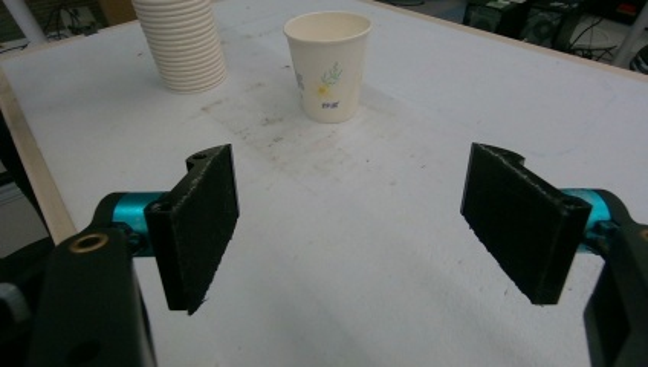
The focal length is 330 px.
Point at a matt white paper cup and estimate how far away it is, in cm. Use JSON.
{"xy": [176, 20], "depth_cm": 31.9}
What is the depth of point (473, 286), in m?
0.19
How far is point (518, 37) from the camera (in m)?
1.62
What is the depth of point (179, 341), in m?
0.17
